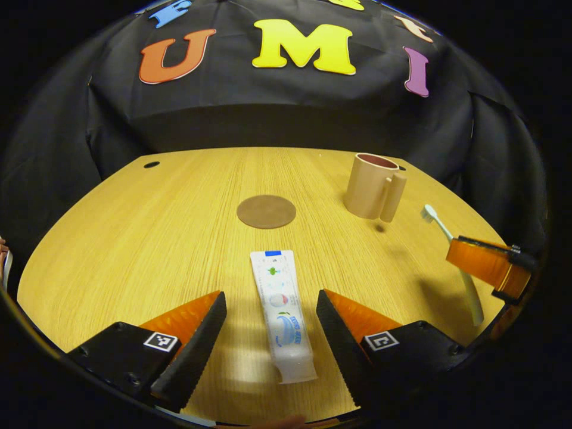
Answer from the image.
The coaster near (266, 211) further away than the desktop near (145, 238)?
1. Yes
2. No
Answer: 1. Yes
